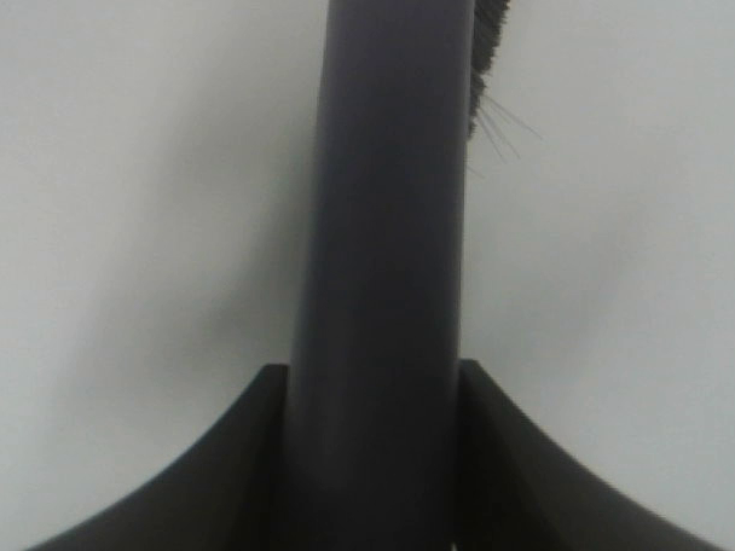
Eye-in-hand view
Prompt: Tell me the distance between the camera and the surface at (450, 477).
Response: About 3.9 inches.

Prompt: Let me know the depth of the surface at (160, 158).
Response: About 6.4 inches.

Prompt: Give me the range from the camera to the surface at (647, 206).
Response: About 8.8 inches.

Prompt: Which is at less depth: the surface at (295, 152) or the surface at (52, 38)?
Response: The surface at (52, 38).

Prompt: How far does the surface at (114, 282) lie from the point of view of this shot?
Response: About 6.5 inches.

Prompt: depth of the surface at (267, 272)
Response: About 7.0 inches.

